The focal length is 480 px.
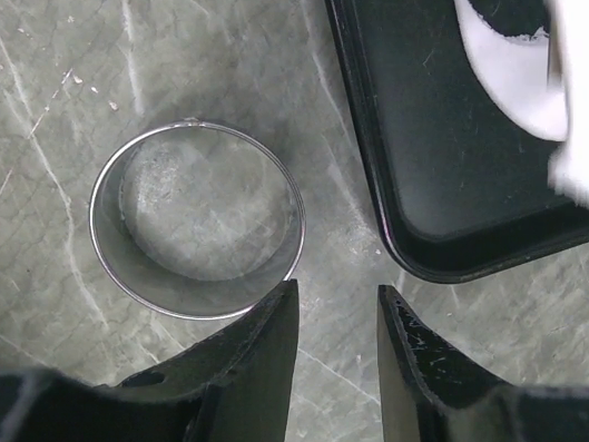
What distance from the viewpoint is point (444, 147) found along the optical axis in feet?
0.75

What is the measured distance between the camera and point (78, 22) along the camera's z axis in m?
0.20

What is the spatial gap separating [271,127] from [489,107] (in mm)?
105

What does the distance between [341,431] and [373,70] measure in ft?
0.65

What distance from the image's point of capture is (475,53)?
21.6 cm

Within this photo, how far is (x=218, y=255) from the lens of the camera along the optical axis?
0.24 metres

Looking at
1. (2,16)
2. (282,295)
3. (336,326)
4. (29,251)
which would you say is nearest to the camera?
(282,295)

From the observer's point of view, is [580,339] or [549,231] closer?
[549,231]

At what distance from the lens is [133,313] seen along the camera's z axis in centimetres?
24.1

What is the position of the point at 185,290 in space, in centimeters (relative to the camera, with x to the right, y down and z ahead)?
(-5.1, 3.3, 23.7)

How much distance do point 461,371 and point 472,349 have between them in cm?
20.9

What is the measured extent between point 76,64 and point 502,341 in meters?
0.26

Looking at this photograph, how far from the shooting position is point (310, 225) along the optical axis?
236 millimetres

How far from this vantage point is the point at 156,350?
24.8 centimetres

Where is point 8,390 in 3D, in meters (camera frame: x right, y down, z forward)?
(-0.020, 0.012, 0.036)

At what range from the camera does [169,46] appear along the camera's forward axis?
0.684 feet

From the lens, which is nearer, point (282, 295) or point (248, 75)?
point (282, 295)

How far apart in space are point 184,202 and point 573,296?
222 mm

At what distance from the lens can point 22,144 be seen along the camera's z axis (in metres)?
0.21

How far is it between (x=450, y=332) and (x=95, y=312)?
18.4cm

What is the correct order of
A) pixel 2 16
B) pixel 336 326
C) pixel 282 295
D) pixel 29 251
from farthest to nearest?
1. pixel 336 326
2. pixel 29 251
3. pixel 2 16
4. pixel 282 295

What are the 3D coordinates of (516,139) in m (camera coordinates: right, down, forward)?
(0.111, -0.041, 0.230)

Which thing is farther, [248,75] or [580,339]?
[580,339]
